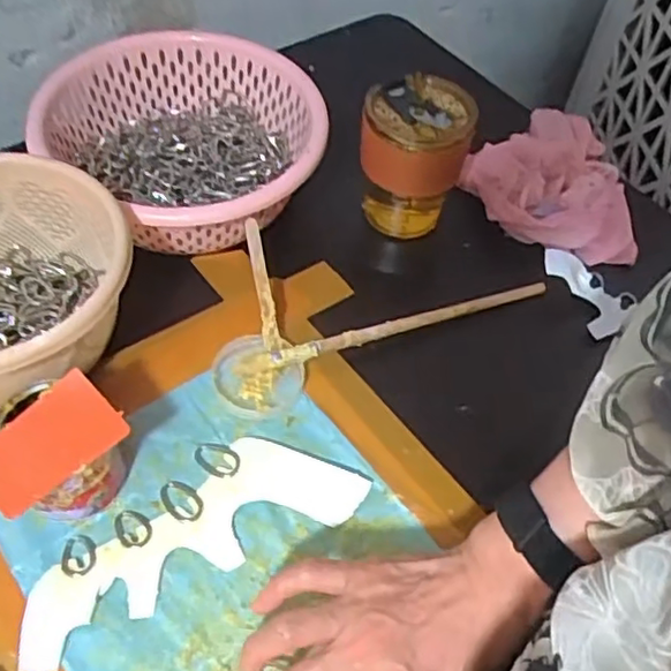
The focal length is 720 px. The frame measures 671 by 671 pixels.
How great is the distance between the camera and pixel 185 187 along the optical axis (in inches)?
23.09

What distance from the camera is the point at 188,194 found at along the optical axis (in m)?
0.58

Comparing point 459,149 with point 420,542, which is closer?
point 420,542

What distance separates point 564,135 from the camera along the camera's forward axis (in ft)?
2.15

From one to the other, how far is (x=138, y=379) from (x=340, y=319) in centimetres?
16.0

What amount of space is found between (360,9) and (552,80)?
0.36m

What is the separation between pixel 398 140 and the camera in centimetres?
52.4

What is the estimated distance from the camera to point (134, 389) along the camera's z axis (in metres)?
0.51

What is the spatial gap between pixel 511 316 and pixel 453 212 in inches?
4.25

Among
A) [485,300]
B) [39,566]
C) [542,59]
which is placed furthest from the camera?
[542,59]

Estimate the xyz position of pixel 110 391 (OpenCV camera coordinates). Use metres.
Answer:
(-0.161, 0.040, 0.510)

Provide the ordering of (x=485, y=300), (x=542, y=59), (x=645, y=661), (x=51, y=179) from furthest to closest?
(x=542, y=59)
(x=485, y=300)
(x=51, y=179)
(x=645, y=661)

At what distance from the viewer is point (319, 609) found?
366 millimetres

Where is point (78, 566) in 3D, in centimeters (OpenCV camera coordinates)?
(-15.5, 13.9, 43.1)

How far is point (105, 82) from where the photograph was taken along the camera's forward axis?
0.60 m

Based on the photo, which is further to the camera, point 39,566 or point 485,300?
point 485,300

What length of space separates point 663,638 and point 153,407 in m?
0.35

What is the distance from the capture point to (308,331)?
549 millimetres

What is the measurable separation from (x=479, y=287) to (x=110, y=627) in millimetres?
370

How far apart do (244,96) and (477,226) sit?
0.24m

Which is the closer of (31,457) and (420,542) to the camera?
(31,457)

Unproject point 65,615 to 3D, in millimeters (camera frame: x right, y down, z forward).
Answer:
(-157, 163, 416)

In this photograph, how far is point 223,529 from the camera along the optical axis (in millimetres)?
455
